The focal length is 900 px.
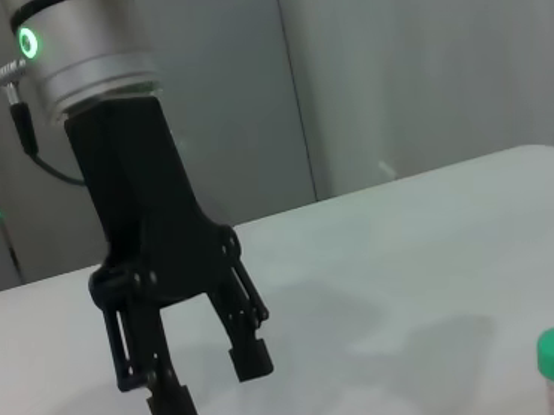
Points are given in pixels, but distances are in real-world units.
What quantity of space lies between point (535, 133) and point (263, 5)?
0.77 meters

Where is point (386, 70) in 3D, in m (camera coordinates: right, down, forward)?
(0.148, -0.185, 1.222)

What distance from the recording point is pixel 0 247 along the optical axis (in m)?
1.79

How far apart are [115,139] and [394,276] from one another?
0.32 m

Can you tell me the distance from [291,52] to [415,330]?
109.6cm

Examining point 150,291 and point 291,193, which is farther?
point 291,193

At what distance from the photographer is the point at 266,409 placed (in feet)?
1.77

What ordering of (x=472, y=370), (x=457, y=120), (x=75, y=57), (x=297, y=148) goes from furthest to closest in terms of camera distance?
1. (x=297, y=148)
2. (x=457, y=120)
3. (x=472, y=370)
4. (x=75, y=57)

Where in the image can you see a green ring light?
(27, 42)

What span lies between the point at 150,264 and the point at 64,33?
0.347 feet

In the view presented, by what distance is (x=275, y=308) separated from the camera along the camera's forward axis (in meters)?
0.65

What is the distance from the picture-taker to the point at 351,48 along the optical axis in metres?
1.32

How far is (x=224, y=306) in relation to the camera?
0.45m

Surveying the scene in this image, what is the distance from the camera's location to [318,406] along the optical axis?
0.53 meters

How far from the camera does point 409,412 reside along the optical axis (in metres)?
0.51

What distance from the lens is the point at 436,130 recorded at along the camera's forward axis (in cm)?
112.0

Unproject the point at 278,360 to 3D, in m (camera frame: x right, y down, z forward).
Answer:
(0.001, 0.100, 0.586)

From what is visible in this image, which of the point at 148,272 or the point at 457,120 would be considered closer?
the point at 148,272
